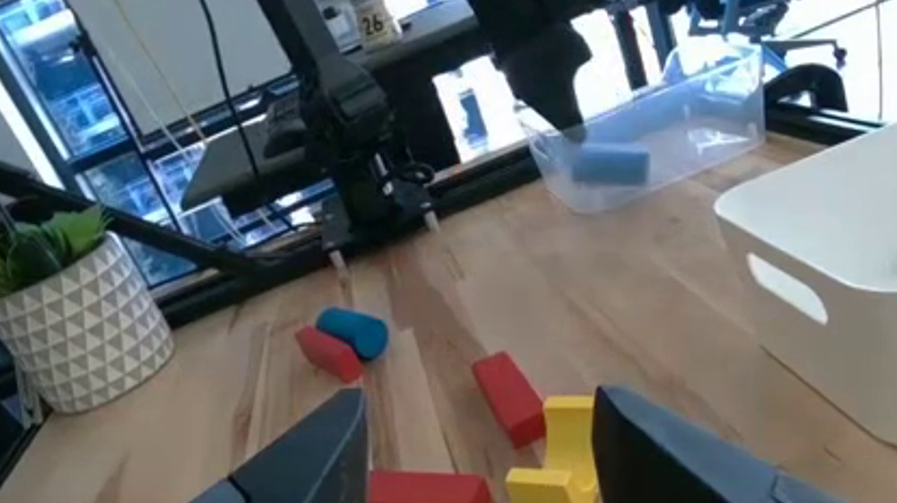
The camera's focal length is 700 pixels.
Is the claim 'the red block at (x=416, y=499) is nearer the camera than the blue block at (x=349, y=324)' false?
No
If the yellow block at (x=554, y=491) is pushed straight away from the red block at (x=416, y=499), which way does the yellow block at (x=554, y=491) slide in the image, left or right?
Right
To make 'the blue block at (x=349, y=324) is ___ the camera than the yellow block at (x=554, y=491)' false, which would you put in the blank, farther from or closer to?
Closer to
